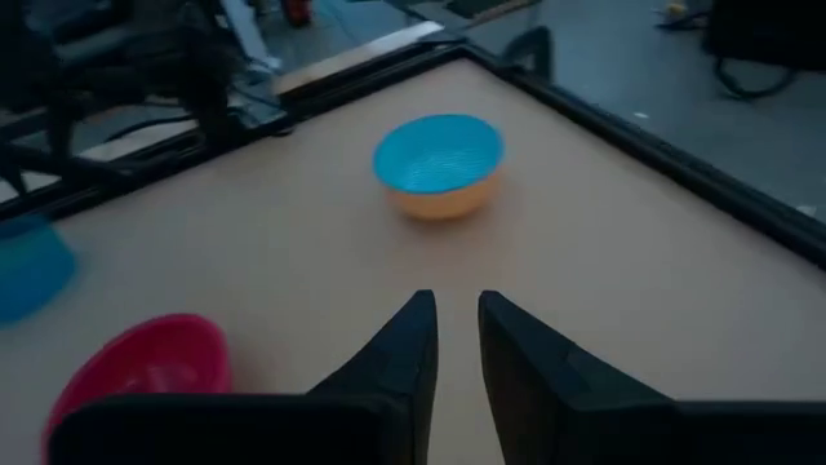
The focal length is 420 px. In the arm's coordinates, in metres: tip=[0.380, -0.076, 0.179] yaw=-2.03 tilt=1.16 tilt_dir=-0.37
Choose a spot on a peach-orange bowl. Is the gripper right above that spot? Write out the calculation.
Peach-orange bowl: at (445, 199)
Where the gripper would land: below the image
Error right in the image ≈ -0.012 m
Error up in the image ≈ 0.209 m
Image right, in the arm's axes = (cos(yaw), sin(yaw)) = (cos(-2.03), sin(-2.03)) = (-0.443, -0.896)
Image up, in the arm's axes = (-sin(yaw), cos(yaw)) = (0.896, -0.443)
Move = error right × image right + error up × image up = -0.012 × (-0.443, -0.896) + 0.209 × (0.896, -0.443) = (0.193, -0.082) m
Goal = tip + move = (0.380, -0.076) + (0.193, -0.082) = (0.573, -0.158) m
Distance to move = √(0.193² + (-0.082)²) = 0.210 m
Lined up (within 0.02 m)? 0.210 ≥ 0.02, so no
